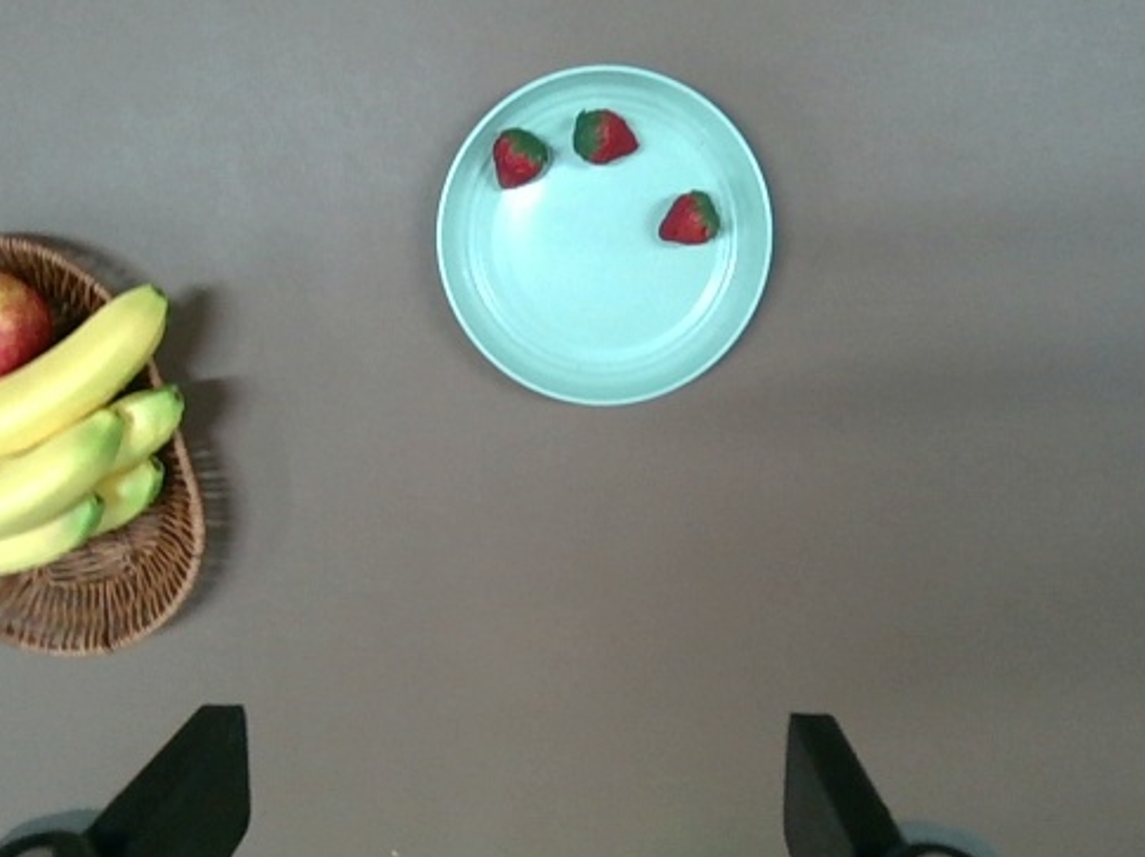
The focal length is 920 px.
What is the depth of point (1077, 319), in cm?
57.9
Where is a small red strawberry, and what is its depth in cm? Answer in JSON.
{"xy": [518, 152], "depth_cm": 52.3}
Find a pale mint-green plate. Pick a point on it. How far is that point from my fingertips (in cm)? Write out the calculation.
Where the fingertips would meet: at (519, 766), depth ≈ 16.4 cm
Pale mint-green plate: at (603, 315), depth ≈ 57.3 cm
Forward = object depth - fingertip depth = 57.3 - 16.4 = 40.9 cm
Right of the fingertips ≈ 2.7 cm
Down from the fingertips ≈ -12.8 cm
Total distance = √(forward² + right² + down²) = √(40.9² + 2.7² + (-12.8)²) = 42.9 cm
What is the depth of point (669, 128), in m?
0.545
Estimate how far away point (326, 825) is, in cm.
67.7
